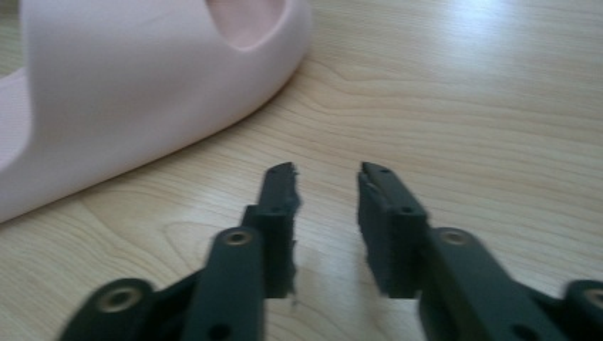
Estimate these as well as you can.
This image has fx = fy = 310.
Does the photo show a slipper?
yes
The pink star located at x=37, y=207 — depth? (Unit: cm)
not in frame
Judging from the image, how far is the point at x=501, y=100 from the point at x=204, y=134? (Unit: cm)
15.8 cm
